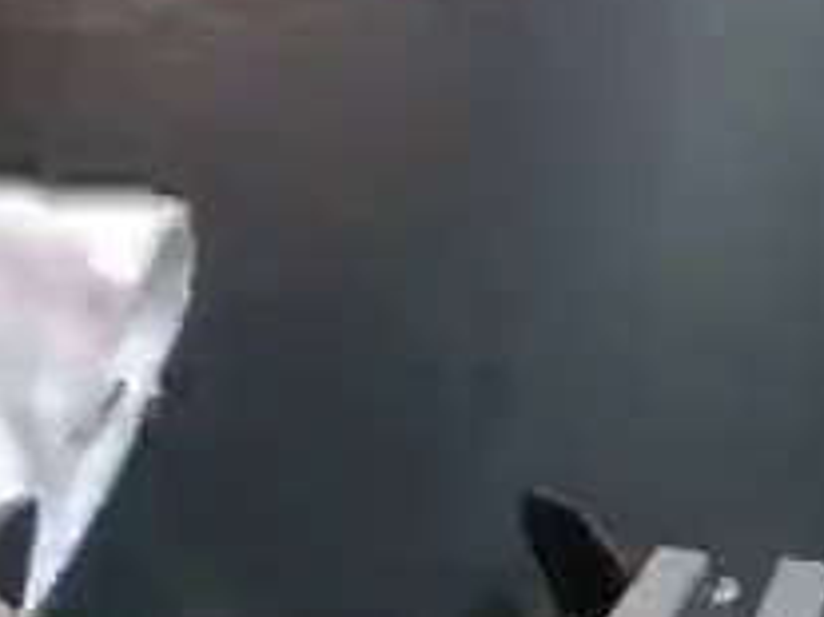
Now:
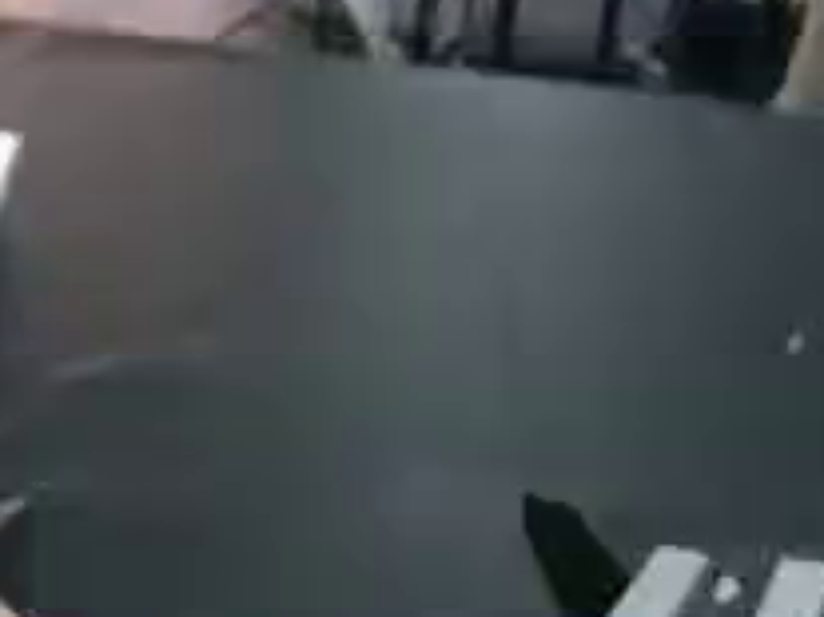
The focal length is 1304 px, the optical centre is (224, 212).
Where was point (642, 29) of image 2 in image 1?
out of view
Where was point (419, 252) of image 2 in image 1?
out of view
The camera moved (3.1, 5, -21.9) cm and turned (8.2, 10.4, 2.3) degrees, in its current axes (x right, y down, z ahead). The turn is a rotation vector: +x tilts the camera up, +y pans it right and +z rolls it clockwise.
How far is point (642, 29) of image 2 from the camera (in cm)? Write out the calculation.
Same point in image 1: out of view, so can't triangulate
Depth by eye ≈ 432.2 cm
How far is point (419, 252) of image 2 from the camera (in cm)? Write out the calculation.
Same point in image 1: out of view, so can't triangulate
Depth by eye ≈ 53.2 cm
